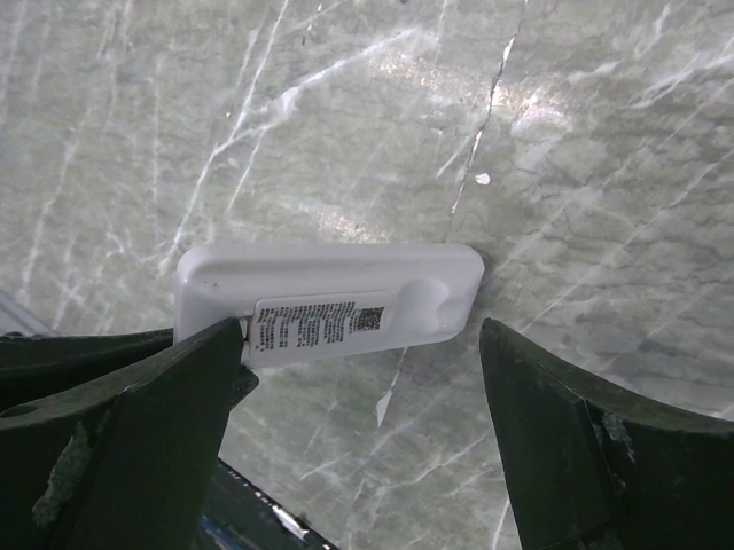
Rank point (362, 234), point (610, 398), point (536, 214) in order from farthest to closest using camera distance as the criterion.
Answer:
point (362, 234)
point (536, 214)
point (610, 398)

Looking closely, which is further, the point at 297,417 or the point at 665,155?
the point at 297,417

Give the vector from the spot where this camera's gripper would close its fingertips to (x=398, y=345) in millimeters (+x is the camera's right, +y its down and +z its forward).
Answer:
(15, 13, 46)

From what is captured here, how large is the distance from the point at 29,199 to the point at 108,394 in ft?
1.391

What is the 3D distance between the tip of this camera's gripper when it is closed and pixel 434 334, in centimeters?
6.3

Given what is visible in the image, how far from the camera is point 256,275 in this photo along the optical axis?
14.9 cm

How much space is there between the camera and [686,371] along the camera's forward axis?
0.187m

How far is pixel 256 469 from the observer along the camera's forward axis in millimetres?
323

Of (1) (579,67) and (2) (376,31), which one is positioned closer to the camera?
(1) (579,67)

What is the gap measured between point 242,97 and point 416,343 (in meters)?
0.182

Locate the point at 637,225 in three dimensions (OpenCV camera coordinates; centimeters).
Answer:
(10.9, -2.0, 18.6)

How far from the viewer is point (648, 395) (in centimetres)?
19.5

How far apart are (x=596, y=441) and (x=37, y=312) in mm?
513

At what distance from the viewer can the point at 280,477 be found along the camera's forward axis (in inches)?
12.30

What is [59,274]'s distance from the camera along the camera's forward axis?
40.2 cm

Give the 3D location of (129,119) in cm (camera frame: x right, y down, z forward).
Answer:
(-17.7, -11.0, 32.1)

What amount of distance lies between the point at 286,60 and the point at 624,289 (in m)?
0.210

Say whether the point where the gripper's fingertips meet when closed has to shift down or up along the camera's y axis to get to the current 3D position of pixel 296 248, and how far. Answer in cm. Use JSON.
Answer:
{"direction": "up", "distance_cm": 2.7}

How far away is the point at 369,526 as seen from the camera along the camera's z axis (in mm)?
282

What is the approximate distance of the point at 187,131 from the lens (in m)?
0.297

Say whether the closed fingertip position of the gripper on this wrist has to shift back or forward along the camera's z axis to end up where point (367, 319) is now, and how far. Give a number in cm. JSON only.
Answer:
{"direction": "forward", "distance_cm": 2.7}

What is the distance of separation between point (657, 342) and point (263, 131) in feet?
0.760

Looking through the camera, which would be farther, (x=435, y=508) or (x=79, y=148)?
(x=79, y=148)

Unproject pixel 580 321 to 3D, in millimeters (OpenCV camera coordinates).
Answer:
(93, 22, 203)

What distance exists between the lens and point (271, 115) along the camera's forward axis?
10.34 inches

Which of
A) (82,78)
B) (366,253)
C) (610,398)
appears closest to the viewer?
(610,398)

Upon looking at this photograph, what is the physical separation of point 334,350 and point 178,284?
2.48 inches
